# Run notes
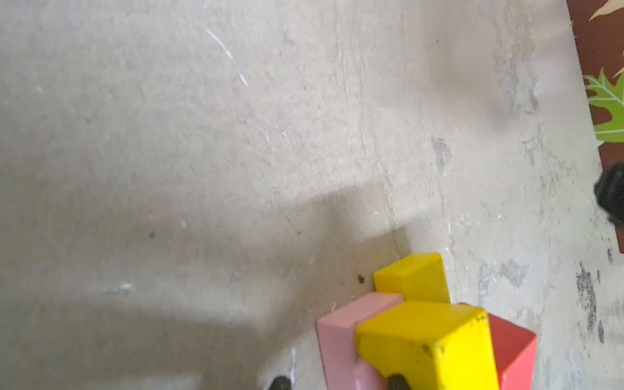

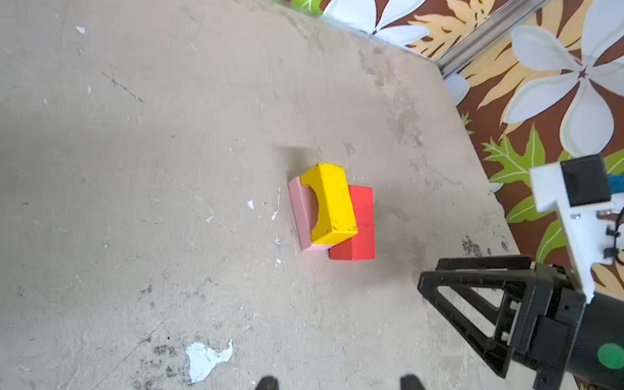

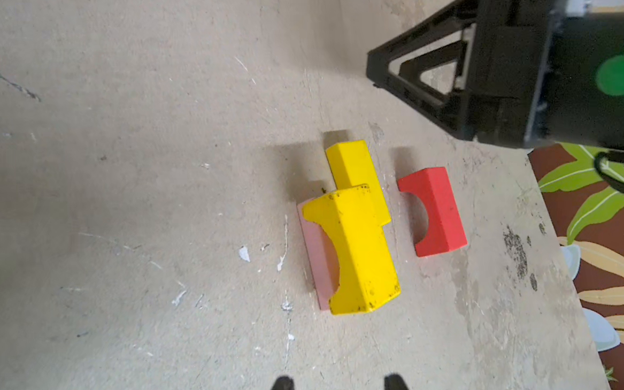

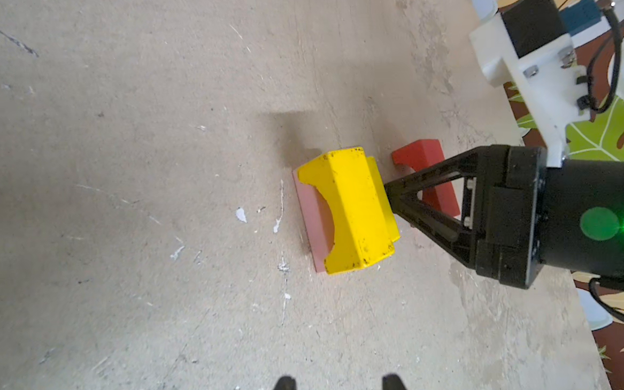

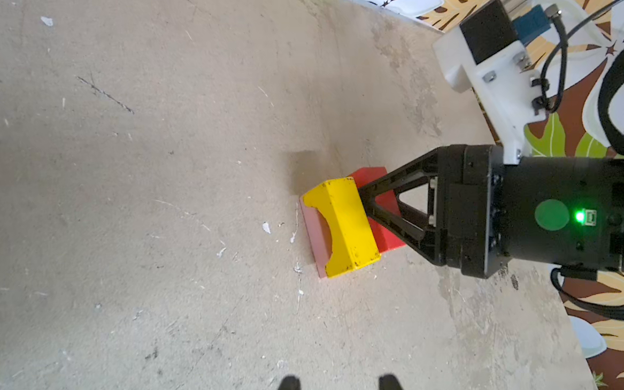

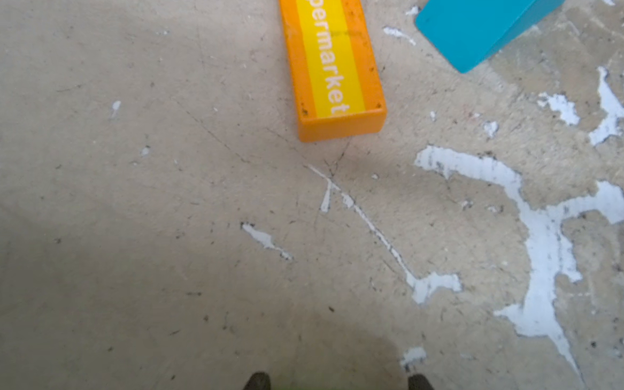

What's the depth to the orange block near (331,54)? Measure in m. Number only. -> 0.117
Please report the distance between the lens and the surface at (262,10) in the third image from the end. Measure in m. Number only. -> 0.241
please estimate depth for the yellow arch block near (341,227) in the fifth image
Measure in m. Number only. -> 0.235
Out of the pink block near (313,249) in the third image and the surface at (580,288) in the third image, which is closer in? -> pink block near (313,249) in the third image
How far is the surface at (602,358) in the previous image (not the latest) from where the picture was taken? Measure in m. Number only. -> 0.564
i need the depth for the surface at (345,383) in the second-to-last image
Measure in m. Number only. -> 0.247
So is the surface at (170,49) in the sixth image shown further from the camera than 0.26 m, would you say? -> nope
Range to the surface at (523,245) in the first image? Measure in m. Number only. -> 0.229
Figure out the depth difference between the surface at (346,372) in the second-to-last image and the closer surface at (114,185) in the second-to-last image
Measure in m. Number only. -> 0.048
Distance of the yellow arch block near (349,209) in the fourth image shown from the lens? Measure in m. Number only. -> 0.180
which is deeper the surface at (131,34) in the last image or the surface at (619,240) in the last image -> surface at (131,34) in the last image
